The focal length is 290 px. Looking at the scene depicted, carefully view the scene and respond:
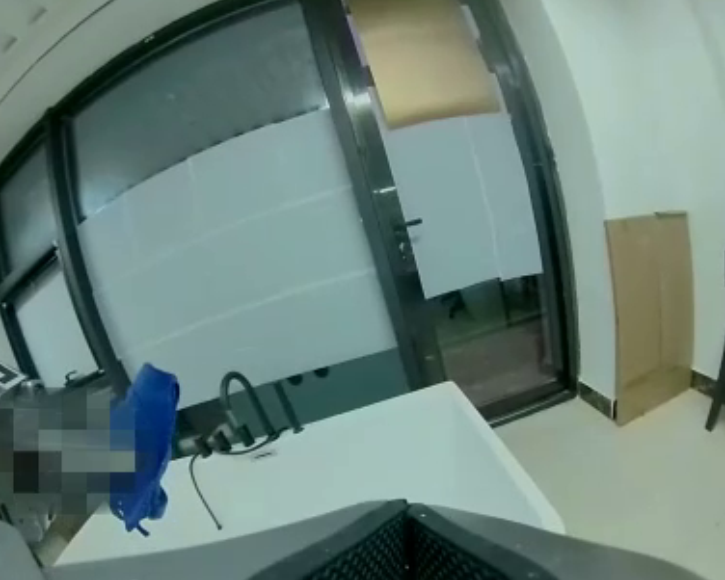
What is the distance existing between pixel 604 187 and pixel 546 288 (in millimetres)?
540

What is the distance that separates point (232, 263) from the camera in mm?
1349

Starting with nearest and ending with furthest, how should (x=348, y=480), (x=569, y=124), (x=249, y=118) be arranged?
(x=348, y=480) → (x=569, y=124) → (x=249, y=118)

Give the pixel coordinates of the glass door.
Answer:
[438, 197]

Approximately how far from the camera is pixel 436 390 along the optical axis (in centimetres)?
86.9

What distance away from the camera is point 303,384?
1.377 metres

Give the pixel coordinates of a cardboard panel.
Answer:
(646, 309)

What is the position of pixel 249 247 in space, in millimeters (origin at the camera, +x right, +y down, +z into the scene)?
(-505, -200, 1340)

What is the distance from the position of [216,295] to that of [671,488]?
6.813 ft

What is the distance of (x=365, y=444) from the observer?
0.852 m

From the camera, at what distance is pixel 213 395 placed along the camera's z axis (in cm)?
140.3

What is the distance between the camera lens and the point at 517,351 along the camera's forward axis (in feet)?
4.320

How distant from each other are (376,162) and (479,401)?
4.053 ft

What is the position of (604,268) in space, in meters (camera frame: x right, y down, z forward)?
(0.988, -0.144, 0.987)

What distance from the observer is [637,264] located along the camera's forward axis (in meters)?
0.912

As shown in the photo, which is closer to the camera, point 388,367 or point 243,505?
point 243,505

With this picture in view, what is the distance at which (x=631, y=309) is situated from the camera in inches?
36.34

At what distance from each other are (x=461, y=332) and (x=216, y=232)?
1.223 meters

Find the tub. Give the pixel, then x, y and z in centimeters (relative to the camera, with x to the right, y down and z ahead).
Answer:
[359, 442], at (-2.2, 48.4, 85.5)

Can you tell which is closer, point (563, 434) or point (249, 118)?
point (563, 434)
